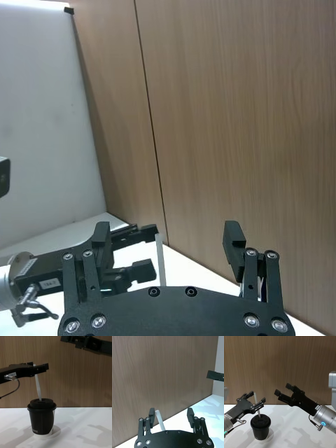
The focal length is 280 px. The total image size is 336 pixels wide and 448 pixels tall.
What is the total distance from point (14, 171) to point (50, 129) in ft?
0.547

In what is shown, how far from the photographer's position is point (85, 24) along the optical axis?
0.771m

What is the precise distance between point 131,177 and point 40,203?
326 mm

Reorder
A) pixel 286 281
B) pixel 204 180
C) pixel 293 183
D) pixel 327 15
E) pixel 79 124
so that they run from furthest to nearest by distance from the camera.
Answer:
pixel 79 124 → pixel 204 180 → pixel 286 281 → pixel 293 183 → pixel 327 15

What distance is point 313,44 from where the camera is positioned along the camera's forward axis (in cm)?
32.8

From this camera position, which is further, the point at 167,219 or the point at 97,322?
the point at 167,219

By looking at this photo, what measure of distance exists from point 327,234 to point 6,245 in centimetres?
84.7

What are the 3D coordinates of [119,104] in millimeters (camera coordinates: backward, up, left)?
(-730, 170, 131)

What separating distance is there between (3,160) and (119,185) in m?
0.598

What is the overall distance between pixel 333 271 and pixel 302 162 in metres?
0.154

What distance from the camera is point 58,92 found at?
84.3cm

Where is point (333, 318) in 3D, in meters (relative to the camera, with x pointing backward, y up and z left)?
(-0.400, -0.213, -0.232)

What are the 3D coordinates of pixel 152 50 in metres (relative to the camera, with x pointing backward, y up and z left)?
(-0.562, 0.241, 0.033)

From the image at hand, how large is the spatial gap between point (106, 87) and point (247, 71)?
1.536 feet

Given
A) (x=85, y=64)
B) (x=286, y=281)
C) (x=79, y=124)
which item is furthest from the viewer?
(x=79, y=124)

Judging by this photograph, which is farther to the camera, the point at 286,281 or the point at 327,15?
the point at 286,281

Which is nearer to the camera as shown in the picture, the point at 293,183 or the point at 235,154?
the point at 293,183

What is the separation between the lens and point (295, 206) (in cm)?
40.1

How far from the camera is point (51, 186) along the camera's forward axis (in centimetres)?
87.0

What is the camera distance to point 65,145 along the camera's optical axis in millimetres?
880

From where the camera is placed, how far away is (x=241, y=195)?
1.562 feet

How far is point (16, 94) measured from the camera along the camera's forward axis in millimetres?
771

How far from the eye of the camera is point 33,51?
783 mm
